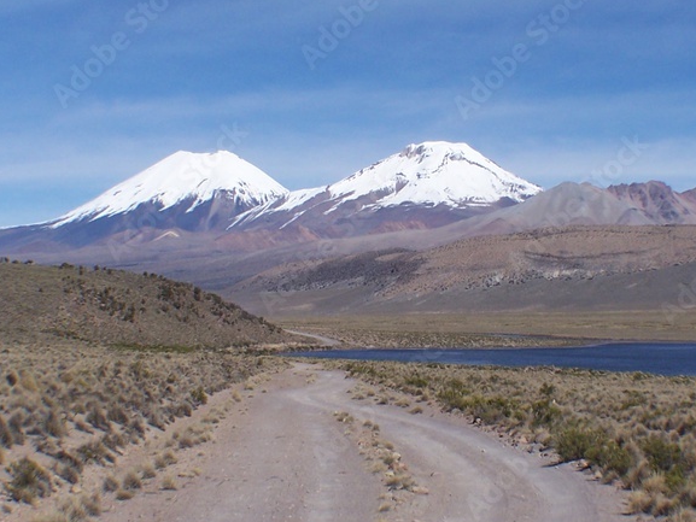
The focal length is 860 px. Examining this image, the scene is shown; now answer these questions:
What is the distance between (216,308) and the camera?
73.1 meters

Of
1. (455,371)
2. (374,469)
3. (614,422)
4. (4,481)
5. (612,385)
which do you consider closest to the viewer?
(4,481)

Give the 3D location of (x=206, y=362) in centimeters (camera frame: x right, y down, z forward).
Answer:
(-636, 466, 4007)

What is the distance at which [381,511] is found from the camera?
462 inches

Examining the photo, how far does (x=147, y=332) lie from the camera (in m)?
59.0

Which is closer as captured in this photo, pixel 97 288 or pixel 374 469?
pixel 374 469

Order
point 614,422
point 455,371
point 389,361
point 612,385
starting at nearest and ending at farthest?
1. point 614,422
2. point 612,385
3. point 455,371
4. point 389,361

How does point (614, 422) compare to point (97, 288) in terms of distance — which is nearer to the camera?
point (614, 422)

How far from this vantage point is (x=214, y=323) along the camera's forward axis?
227ft

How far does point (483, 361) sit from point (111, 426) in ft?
149

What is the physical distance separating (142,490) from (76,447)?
7.67 ft

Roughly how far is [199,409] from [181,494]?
11.8 meters

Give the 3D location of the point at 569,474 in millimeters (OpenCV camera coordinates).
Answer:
(3831, 3701, 14479)

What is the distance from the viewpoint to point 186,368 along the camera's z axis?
3416cm

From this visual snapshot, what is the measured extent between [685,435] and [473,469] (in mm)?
5121

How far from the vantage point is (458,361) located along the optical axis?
6038cm

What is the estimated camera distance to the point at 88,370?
79.0 feet

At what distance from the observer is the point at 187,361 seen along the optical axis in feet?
127

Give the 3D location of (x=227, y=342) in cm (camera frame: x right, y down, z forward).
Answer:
(-908, 632, 6689)

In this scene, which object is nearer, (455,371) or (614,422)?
(614,422)

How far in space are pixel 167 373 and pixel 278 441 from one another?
11.5m

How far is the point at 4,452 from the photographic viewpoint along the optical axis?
518 inches

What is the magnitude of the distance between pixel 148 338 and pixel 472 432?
134 feet
